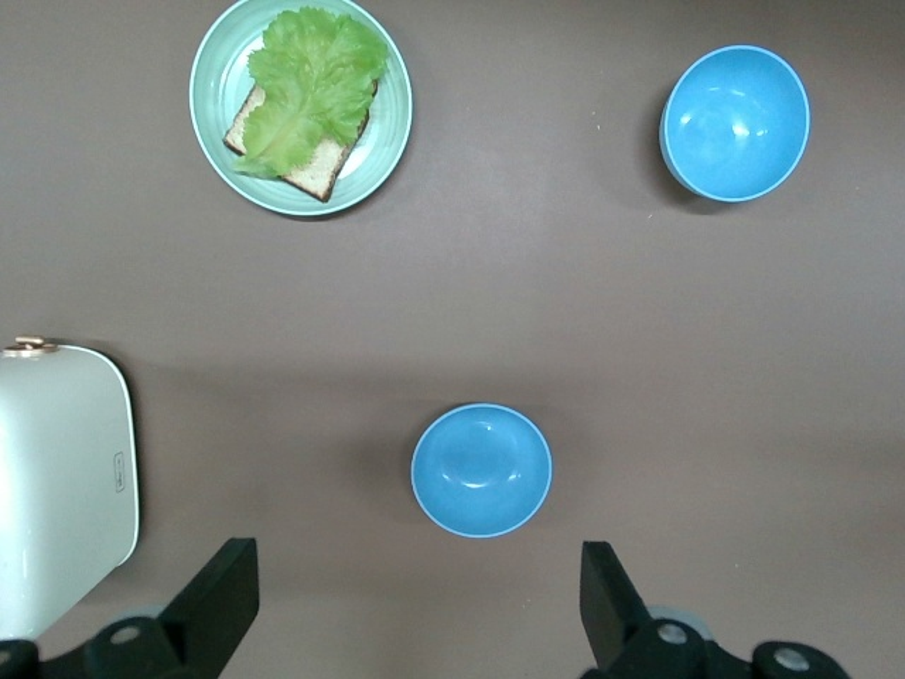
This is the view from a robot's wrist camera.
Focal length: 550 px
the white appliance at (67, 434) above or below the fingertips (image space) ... Above.
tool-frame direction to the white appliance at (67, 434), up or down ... Down.
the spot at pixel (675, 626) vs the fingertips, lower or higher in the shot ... Lower.
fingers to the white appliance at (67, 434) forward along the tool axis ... 27.5 centimetres.
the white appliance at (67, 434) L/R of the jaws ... Left.
